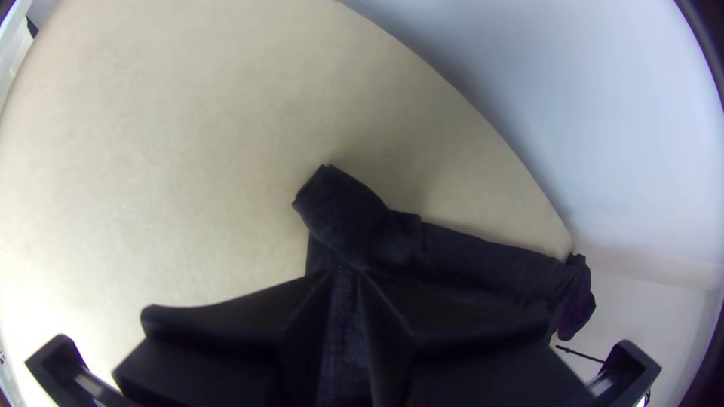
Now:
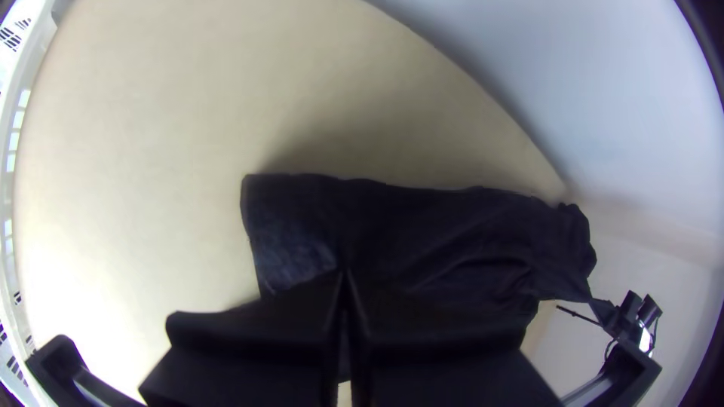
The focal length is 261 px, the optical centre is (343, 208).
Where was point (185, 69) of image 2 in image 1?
[201, 151]
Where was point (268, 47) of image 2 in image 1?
[322, 126]
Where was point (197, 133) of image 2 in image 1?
[225, 252]
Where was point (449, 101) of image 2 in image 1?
[499, 186]
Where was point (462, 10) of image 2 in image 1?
[508, 71]
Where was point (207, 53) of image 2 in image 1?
[234, 127]
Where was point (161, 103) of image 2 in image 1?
[168, 203]
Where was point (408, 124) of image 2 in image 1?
[464, 221]
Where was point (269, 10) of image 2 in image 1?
[322, 67]
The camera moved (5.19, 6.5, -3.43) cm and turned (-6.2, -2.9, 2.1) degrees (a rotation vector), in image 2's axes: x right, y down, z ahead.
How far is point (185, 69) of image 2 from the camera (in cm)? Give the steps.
In image 1: (201, 151)
Lens distortion: too large to triangulate
Depth ≈ 14.6 cm
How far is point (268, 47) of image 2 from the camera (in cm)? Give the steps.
In image 1: (322, 126)
Lens distortion: too large to triangulate
Depth ≈ 16.9 cm
